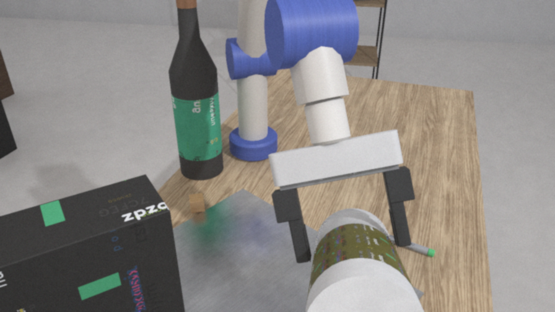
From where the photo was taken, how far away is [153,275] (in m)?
0.382

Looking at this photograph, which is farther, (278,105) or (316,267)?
(278,105)

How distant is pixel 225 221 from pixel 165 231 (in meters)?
0.319

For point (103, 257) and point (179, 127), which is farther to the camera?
point (179, 127)

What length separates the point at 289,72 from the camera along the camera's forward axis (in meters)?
1.231

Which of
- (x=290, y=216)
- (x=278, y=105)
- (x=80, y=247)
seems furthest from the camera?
(x=278, y=105)

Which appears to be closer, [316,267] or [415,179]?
[316,267]

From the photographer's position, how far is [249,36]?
707mm

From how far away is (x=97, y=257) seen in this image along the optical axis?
13.55 inches

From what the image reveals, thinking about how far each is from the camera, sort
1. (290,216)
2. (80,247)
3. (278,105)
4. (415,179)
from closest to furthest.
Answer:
(80,247) < (290,216) < (415,179) < (278,105)

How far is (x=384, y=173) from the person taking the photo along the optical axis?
0.447 m

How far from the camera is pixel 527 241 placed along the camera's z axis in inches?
61.52

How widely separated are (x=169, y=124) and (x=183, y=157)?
5.237 ft

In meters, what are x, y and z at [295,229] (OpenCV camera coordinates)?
(0.019, 0.075, 0.462)

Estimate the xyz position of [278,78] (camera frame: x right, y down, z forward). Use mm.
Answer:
(2, -202, 1188)

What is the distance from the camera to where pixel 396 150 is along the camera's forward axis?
0.441 meters

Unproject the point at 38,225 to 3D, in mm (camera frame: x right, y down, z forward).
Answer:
(-182, 52, 344)

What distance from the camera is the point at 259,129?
0.817 meters

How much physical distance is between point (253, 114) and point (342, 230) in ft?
1.305

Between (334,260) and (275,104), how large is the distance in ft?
2.352

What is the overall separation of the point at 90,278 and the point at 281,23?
0.270 meters

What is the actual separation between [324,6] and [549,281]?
1372 mm

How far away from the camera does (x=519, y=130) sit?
2.268 metres
